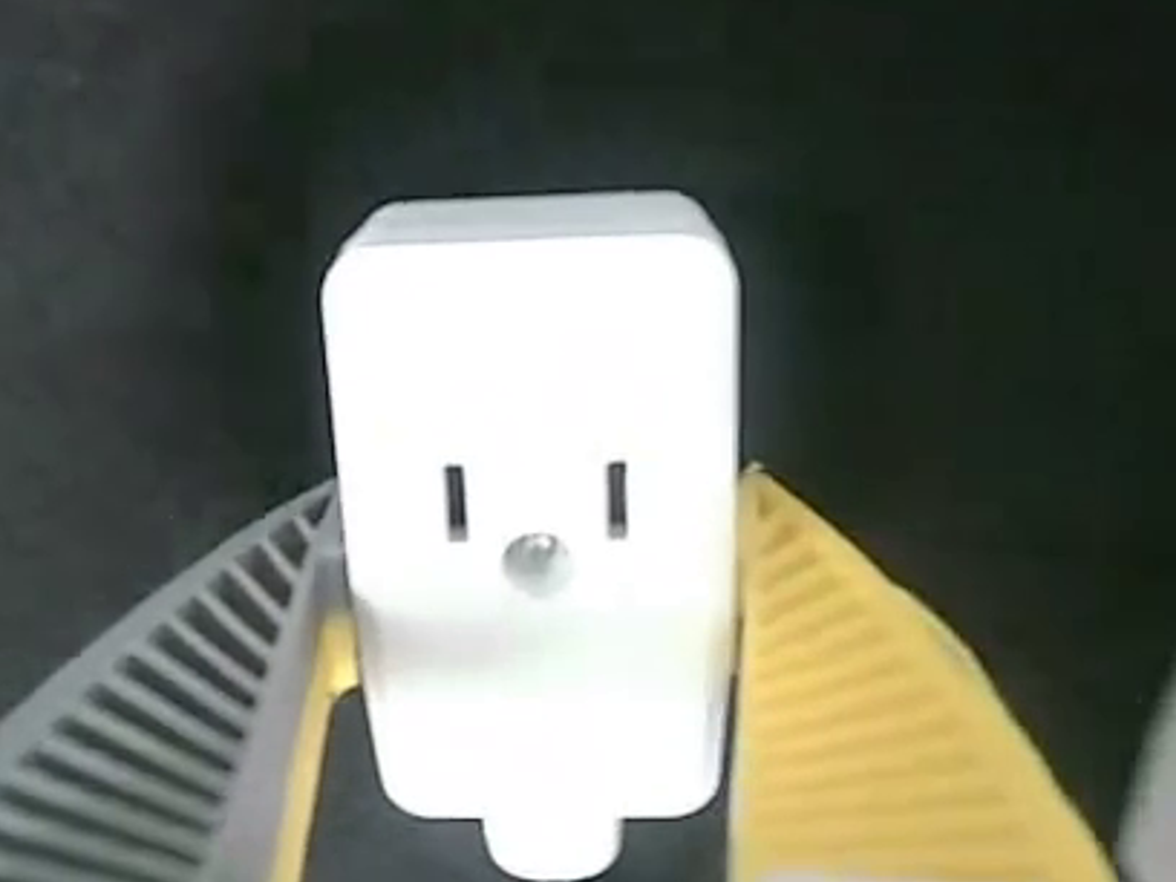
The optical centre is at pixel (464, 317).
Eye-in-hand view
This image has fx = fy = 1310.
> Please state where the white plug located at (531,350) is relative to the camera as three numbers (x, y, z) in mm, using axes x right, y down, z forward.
(6, 3, 108)
